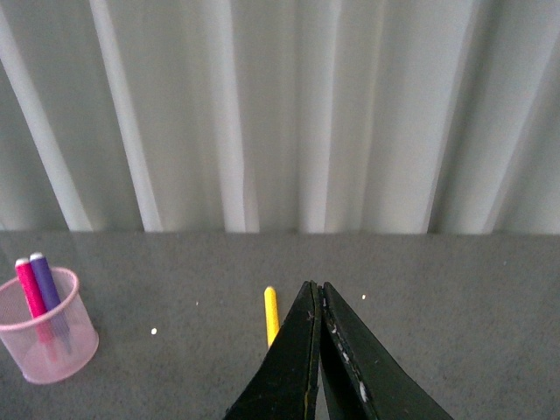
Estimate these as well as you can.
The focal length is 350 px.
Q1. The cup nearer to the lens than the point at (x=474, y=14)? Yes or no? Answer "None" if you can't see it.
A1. Yes.

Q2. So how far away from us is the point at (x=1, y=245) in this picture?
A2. 0.616 m.

